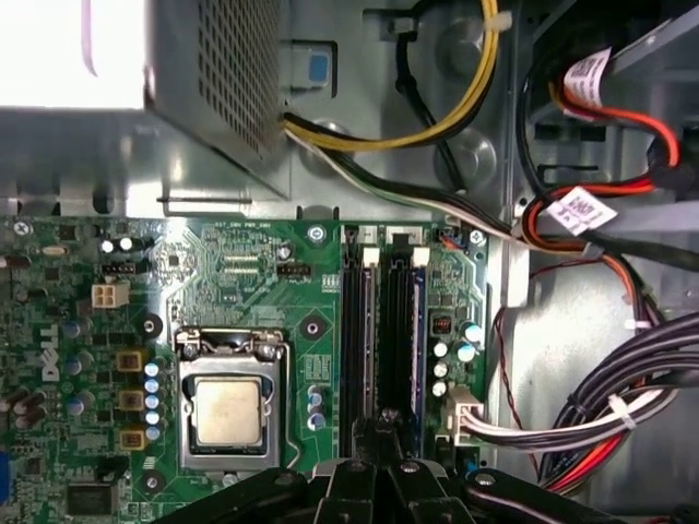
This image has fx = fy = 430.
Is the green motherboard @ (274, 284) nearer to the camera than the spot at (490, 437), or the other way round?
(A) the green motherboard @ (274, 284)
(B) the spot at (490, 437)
(B)
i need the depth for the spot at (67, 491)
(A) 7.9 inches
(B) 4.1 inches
(A)
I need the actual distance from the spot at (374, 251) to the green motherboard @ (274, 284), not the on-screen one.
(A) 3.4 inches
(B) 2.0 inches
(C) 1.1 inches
(B)
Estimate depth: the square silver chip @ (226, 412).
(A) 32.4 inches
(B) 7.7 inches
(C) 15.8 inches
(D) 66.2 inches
(B)
